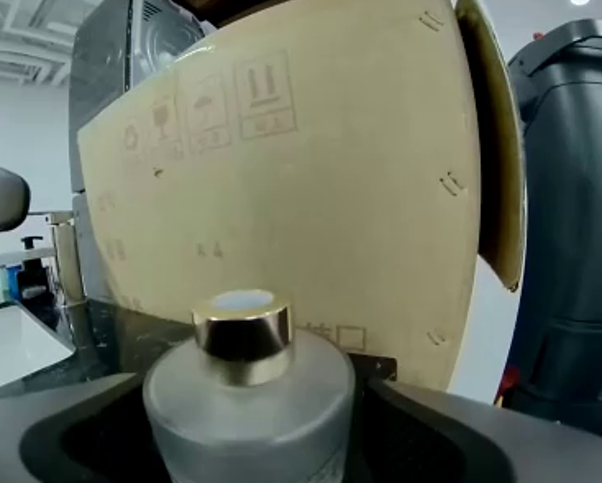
Input: Is the surface at (40, 183) located more distant from the camera compared to the surface at (184, 156)?
Output: Yes.
Input: Tell me the distance from the camera to the surface at (310, 319). Report lengths in m. No need to be exact. Just the number.
Output: 0.23
Input: What is the direct line distance between the surface at (202, 58) and the surface at (310, 319), in m? No need to be exact. Just the number.
Output: 0.27
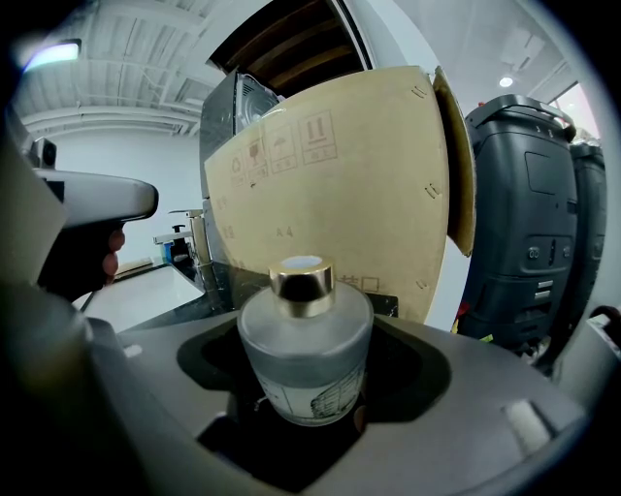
Input: Is the surface at (295, 145) located more distant from the camera compared to the surface at (250, 293)?
Output: No.
Input: Tell me the distance from the camera to the surface at (280, 244). Report lengths in m. No need to be exact. Just the number.
Output: 0.27
Input: What is the direct line distance between the surface at (314, 177) and the surface at (295, 145), in m? No need to be exact. Just the number.
Output: 0.06
